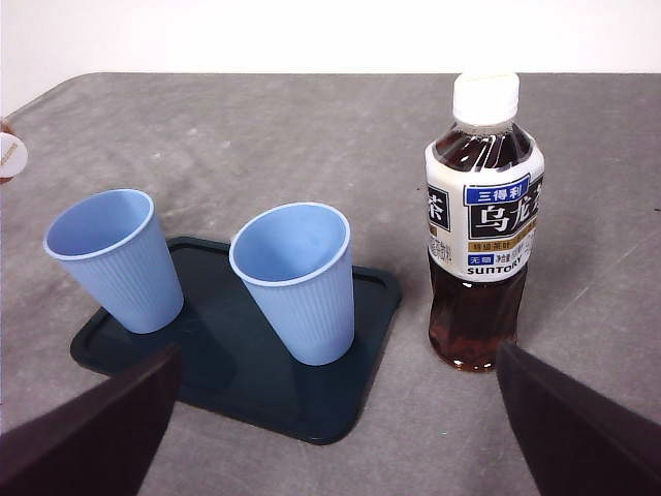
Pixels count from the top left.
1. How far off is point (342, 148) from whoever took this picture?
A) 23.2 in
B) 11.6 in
A
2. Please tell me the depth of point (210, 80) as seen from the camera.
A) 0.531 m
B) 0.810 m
B
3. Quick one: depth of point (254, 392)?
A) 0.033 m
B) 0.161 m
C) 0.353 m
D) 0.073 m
C
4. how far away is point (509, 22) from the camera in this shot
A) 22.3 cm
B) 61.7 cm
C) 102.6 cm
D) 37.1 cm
B
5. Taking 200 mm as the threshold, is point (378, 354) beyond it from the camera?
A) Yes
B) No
A
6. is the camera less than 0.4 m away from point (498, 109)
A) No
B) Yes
B
